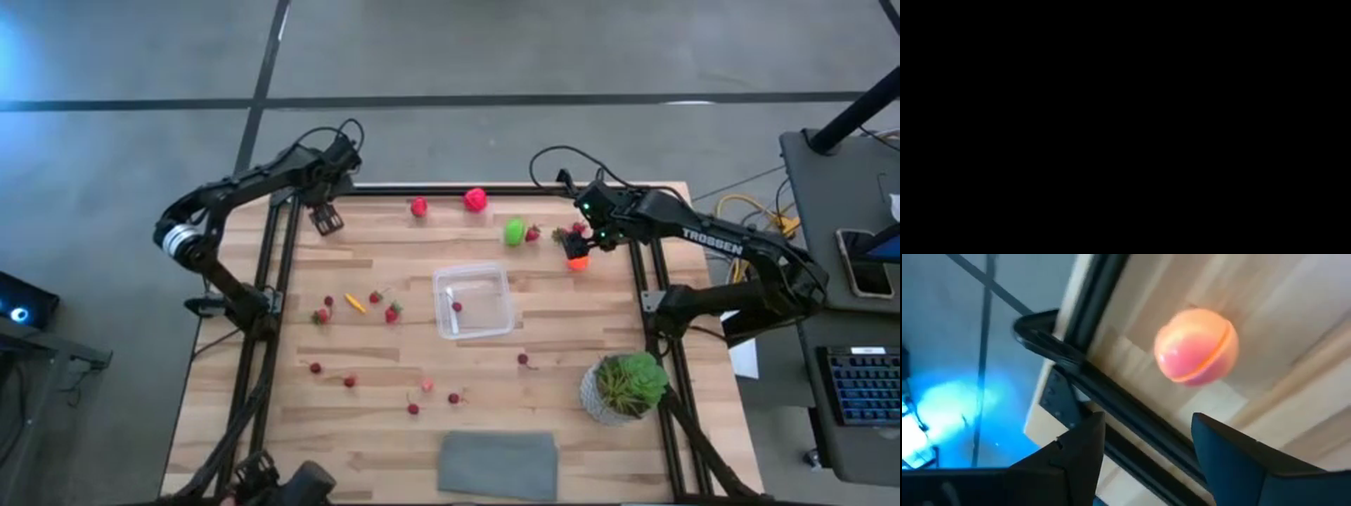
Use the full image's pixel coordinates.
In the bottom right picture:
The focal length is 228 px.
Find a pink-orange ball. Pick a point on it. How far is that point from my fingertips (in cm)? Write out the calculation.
Where the fingertips would meet: pixel (1149, 422), depth ≈ 11.0 cm
Pink-orange ball: pixel (1197, 346), depth ≈ 15.9 cm
Forward = object depth - fingertip depth = 15.9 - 11.0 = 4.9 cm
Right of the fingertips ≈ 3.8 cm
Down from the fingertips ≈ -4.4 cm
Straight-line distance = √(forward² + right² + down²) = √(4.9² + 3.8² + (-4.4)²) = 7.6 cm
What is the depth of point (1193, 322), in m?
0.163
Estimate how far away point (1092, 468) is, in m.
0.080
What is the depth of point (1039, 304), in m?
1.327
